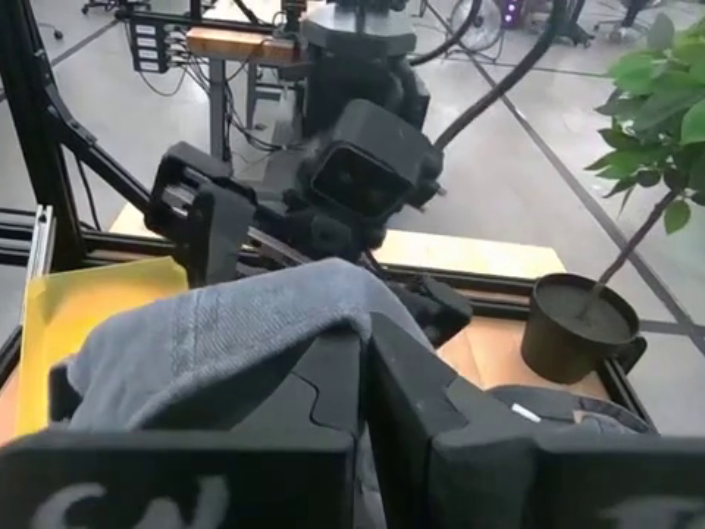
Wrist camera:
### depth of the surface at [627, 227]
8.8ft

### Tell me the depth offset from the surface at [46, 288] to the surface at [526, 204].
7.0ft

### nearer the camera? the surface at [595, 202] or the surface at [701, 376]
The surface at [701, 376]

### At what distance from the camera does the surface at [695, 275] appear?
7.9ft

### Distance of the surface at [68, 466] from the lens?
0.1ft

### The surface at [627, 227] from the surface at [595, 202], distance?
0.8ft

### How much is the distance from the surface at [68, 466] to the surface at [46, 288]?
2.1ft

